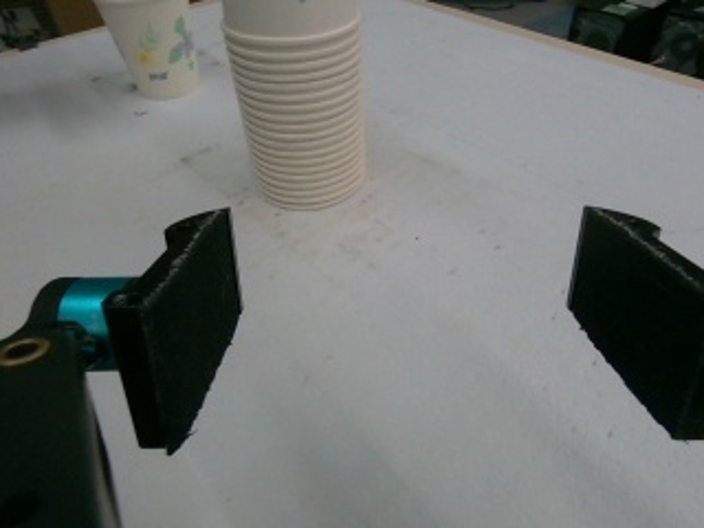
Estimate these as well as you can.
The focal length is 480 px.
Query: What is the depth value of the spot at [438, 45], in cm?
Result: 47.4 cm
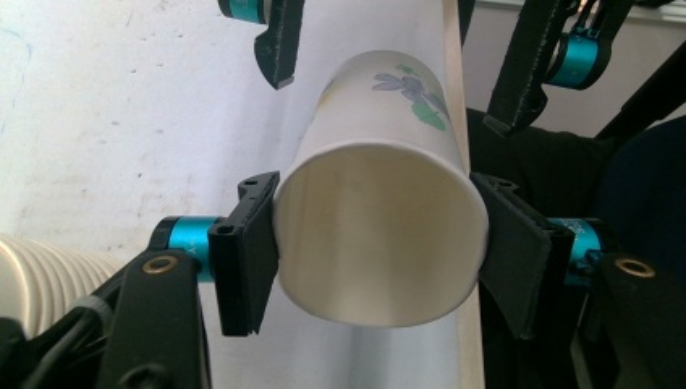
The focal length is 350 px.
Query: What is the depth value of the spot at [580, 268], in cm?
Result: 7.0 cm
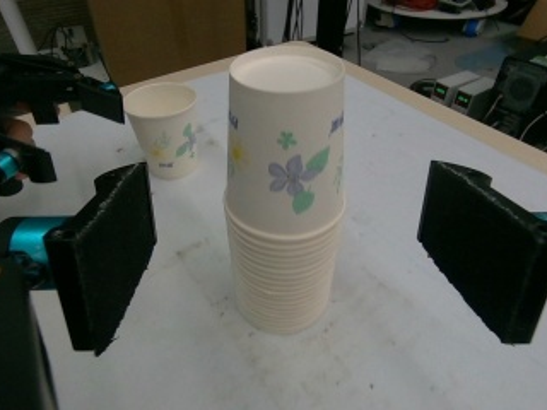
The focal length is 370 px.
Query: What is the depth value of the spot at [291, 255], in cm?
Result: 20.8 cm
